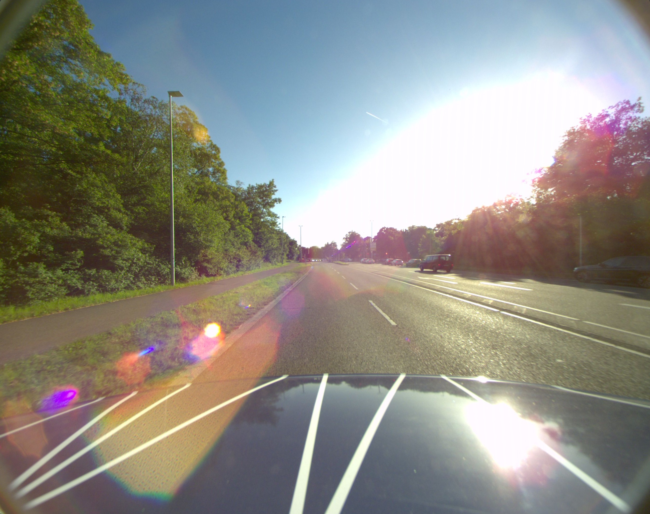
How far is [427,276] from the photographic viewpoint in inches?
756

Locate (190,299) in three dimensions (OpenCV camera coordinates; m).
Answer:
(-5.81, 1.71, 9.81)

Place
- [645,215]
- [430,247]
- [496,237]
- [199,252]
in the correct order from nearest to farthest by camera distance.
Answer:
1. [199,252]
2. [645,215]
3. [496,237]
4. [430,247]

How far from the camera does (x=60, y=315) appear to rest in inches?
258

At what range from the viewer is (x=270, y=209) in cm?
4209

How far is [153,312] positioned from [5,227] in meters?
4.80

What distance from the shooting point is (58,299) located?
24.3 feet

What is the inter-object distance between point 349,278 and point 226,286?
8.83m

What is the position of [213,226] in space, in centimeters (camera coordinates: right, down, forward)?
(-745, -219, 1508)

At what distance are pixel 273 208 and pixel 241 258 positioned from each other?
21.5 m

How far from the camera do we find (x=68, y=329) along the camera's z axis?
221 inches

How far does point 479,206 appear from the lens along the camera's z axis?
47576mm

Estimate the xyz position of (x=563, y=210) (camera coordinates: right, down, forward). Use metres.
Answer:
(25.85, -5.32, 24.88)

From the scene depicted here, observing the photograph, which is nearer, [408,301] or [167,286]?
[408,301]

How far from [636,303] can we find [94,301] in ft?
62.2

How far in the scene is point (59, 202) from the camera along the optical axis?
9409mm

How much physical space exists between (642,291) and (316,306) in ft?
52.8

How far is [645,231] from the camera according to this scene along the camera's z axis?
57.2 feet

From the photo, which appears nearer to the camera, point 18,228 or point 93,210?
point 18,228

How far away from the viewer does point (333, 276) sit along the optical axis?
781 inches

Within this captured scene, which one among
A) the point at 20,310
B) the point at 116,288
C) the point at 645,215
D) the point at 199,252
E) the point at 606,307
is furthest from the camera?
the point at 645,215

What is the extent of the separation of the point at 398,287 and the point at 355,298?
155 inches
